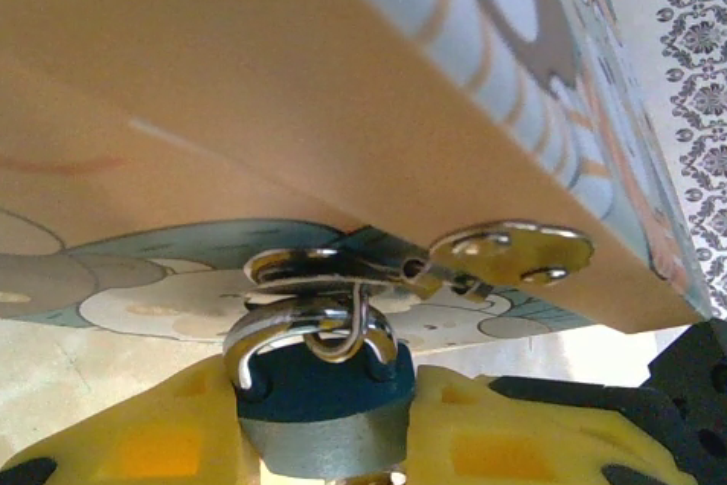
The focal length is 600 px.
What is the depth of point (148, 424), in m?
0.07
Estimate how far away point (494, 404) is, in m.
0.08
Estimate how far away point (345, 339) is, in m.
0.08
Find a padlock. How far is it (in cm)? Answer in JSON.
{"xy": [326, 420], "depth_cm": 7.6}
